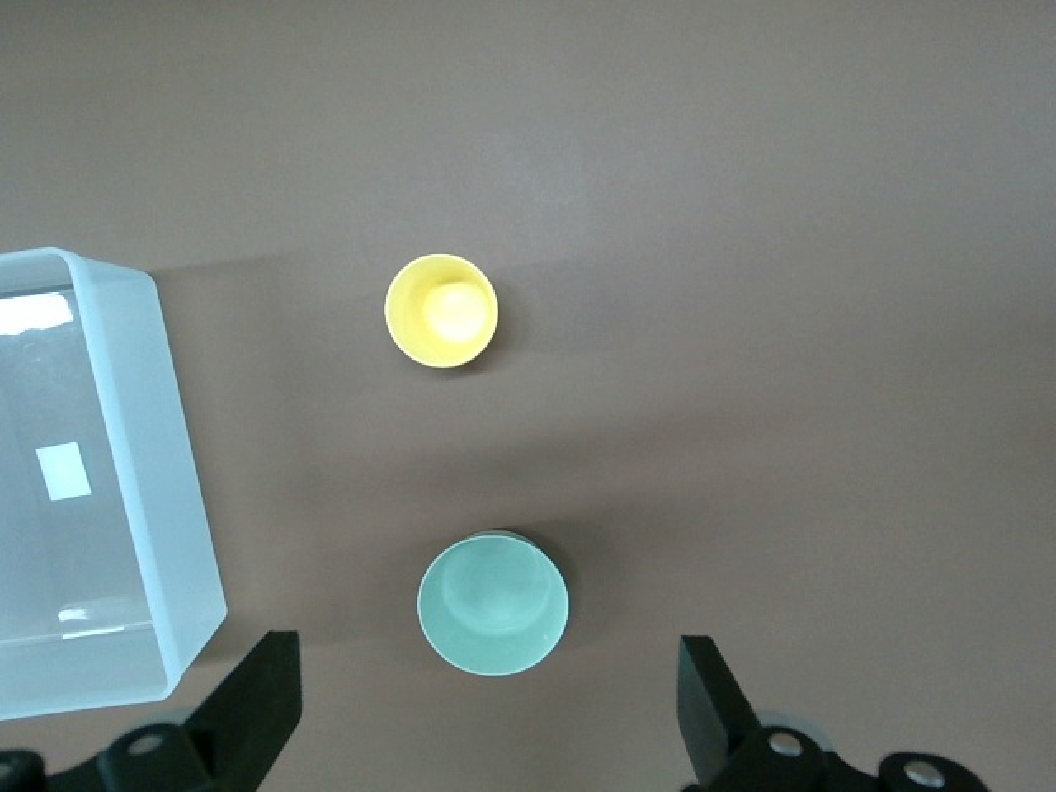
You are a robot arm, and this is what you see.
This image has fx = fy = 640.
Operator: I need the width of the mint-green bowl. Answer in mm. A rough figure will do.
Robot: Around 119 millimeters
